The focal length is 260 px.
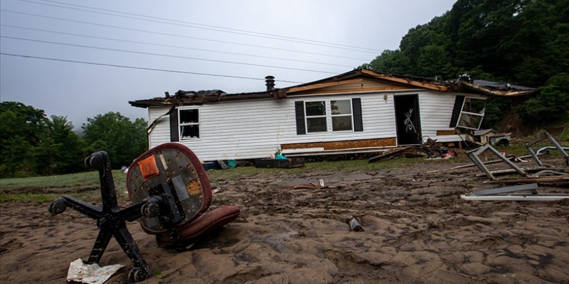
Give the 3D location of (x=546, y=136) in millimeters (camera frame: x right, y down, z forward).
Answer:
(4464, -94, 4477)

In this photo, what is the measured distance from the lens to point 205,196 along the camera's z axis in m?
1.85

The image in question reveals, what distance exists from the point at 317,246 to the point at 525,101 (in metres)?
28.3

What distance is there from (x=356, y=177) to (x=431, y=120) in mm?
7649

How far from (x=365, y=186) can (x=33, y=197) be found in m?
7.40

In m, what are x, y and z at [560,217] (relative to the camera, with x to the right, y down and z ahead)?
(2.43, 0.67, 2.30)

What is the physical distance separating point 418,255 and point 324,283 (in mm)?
737

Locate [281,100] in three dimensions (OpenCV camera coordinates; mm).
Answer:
(-134, -1922, 12086)

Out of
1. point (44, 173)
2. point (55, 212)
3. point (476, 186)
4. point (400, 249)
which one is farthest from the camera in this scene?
point (44, 173)

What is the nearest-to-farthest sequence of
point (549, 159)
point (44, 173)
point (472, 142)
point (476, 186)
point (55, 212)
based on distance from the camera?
1. point (55, 212)
2. point (476, 186)
3. point (549, 159)
4. point (472, 142)
5. point (44, 173)

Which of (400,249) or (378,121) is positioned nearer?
(400,249)

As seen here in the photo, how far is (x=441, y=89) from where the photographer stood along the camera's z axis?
38.0ft

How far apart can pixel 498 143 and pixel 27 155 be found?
2969cm

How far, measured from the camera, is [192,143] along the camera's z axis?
1198cm

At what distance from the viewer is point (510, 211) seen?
2646mm

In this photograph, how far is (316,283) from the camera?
1.47 meters

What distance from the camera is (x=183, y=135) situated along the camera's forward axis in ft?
39.7

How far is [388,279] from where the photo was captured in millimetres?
1482

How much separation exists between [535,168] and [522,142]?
30.5 ft

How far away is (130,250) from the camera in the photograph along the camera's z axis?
64.9 inches

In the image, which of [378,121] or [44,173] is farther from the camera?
[44,173]

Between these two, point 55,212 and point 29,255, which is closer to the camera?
point 55,212

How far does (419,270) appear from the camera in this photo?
1.56 m
